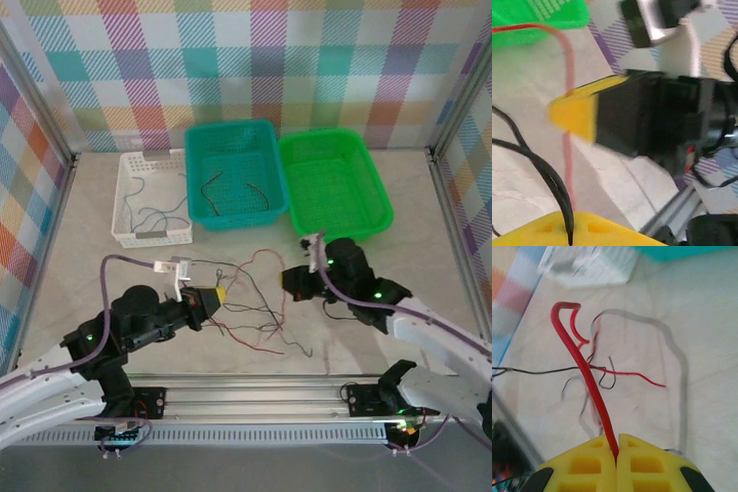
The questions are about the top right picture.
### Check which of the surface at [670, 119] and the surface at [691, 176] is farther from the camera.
the surface at [691, 176]

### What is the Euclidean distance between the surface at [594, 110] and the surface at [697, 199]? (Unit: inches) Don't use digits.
twenty-four inches

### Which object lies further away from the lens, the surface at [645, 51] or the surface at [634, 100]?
the surface at [645, 51]

